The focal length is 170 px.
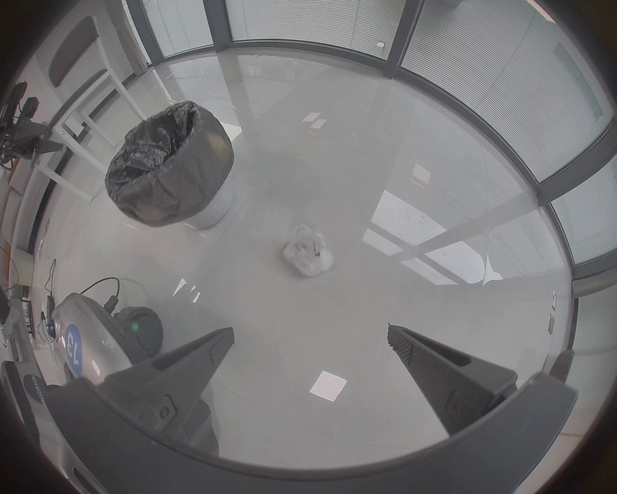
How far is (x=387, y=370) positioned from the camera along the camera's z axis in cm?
33.3

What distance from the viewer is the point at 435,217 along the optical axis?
43.3cm

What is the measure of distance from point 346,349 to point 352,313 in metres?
0.086

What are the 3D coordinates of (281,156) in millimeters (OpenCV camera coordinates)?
(-79, -281, 468)

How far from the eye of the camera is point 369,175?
0.459 m

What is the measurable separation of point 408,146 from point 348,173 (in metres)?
0.306

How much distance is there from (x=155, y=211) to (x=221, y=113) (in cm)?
57.9

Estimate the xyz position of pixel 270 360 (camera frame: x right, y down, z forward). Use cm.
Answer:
(-8.5, 26.1, 33.7)

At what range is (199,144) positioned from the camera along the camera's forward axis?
21.3 centimetres

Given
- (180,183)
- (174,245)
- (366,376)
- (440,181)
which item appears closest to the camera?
(180,183)

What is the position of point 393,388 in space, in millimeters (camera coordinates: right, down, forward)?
(223, 362, 319)

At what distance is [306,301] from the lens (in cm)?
37.3

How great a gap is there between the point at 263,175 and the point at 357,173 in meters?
0.276

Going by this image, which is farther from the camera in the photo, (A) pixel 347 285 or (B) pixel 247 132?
(B) pixel 247 132

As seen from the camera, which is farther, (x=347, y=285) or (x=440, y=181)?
(x=440, y=181)

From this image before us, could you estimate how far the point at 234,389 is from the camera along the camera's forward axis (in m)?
0.312

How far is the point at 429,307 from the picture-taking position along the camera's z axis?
37.1 cm

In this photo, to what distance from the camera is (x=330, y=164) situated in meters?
0.464

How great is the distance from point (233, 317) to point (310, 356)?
0.201m

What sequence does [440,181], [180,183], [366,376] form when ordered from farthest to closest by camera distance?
[440,181] → [366,376] → [180,183]

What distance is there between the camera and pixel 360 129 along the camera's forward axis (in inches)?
20.07

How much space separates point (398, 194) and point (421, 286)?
0.894 feet

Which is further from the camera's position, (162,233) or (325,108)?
(325,108)
